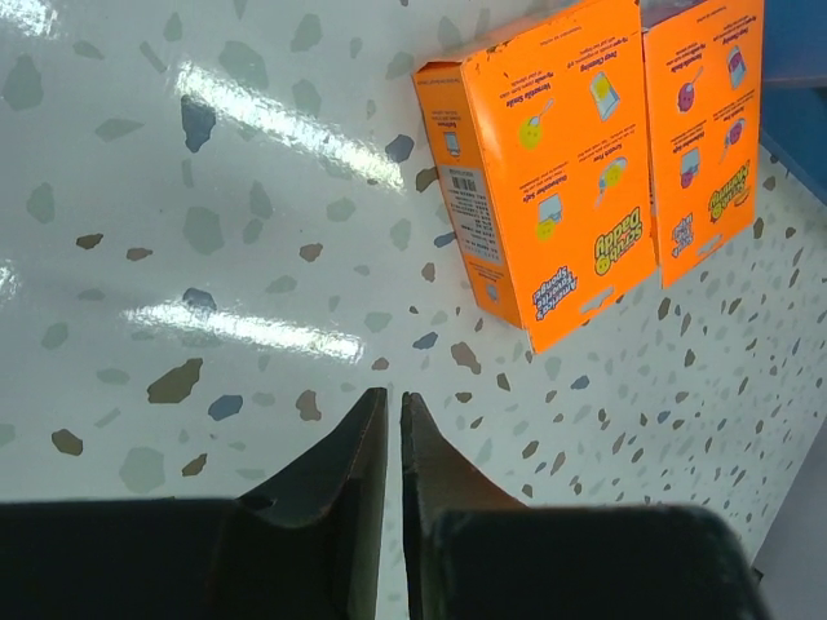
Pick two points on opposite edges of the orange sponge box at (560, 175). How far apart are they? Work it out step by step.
Actual size ≈ 10.9 cm
Endpoints: (447, 205), (646, 154)
Size in pixels = sqrt((646 - 447)^2 + (205 - 154)^2) = 205 px
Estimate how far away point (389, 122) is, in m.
0.230
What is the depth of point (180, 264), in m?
0.203
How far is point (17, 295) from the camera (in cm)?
17.8
